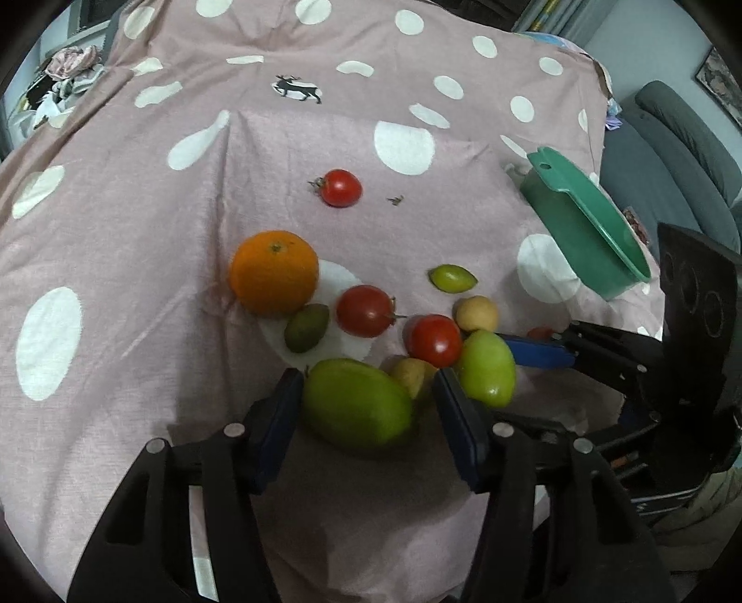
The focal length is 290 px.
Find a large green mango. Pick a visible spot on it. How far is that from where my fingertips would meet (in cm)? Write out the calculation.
Where the fingertips would meet: pixel (371, 378), depth: about 13.1 cm
Large green mango: pixel (357, 408), depth: about 9.7 cm
Forward = object depth - fingertip depth = 9.7 - 13.1 = -3.4 cm
Right of the fingertips: about -0.5 cm
Down from the fingertips: about 0.3 cm
Total distance = sqrt(forward^2 + right^2 + down^2) = sqrt((-3.4)^2 + (-0.5)^2 + 0.3^2) = 3.4 cm
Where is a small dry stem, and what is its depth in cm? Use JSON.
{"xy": [395, 200], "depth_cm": 21.9}
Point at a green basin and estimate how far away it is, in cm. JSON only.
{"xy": [585, 223], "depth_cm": 19.4}
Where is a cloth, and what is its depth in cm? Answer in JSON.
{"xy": [139, 232], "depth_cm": 13.1}
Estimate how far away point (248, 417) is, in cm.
8.0
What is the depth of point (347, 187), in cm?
18.4
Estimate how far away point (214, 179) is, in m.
0.137
